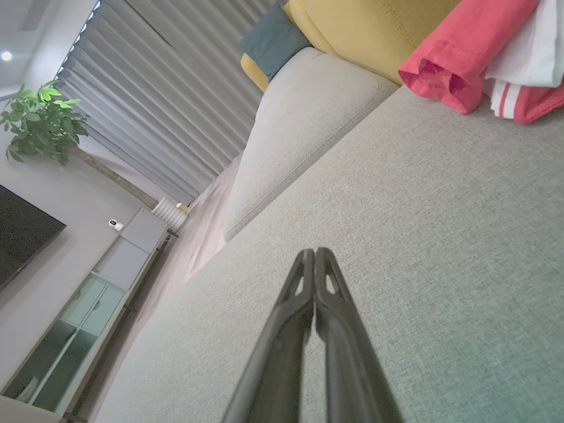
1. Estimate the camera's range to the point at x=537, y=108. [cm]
16.9cm
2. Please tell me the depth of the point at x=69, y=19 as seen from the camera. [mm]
3273mm
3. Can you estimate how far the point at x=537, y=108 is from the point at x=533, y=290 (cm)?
12.0cm
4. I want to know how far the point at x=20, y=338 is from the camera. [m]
2.023m
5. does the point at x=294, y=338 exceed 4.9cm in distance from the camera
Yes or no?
yes
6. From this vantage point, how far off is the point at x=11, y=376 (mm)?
1851mm
